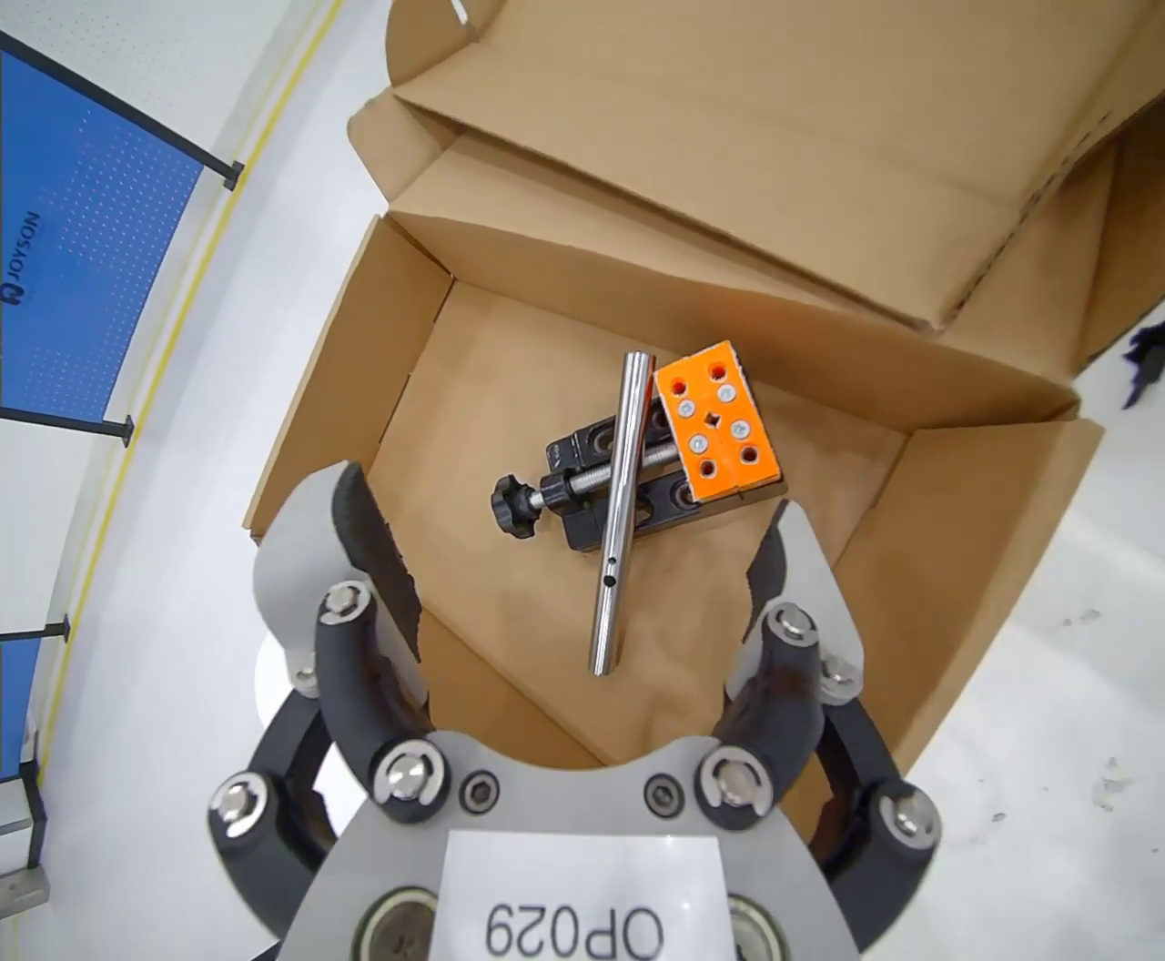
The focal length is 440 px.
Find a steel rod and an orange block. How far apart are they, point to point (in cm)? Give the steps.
Steel rod: at (619, 510), depth ≈ 18.8 cm
Orange block: at (719, 419), depth ≈ 16.0 cm
Offset in the image plane ≈ 4.9 cm
Depth offset = 18.8 − 16.0 = 2.8 cm
Distance = √(offset in the image plane² + depth offset²) = √(4.9² + 2.8²) = 5.6 cm
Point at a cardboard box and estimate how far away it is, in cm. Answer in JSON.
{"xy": [437, 364], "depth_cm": 29.3}
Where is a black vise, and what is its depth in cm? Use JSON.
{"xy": [573, 526], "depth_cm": 21.5}
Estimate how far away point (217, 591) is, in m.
1.54
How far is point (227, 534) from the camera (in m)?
1.55
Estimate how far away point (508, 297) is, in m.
0.28
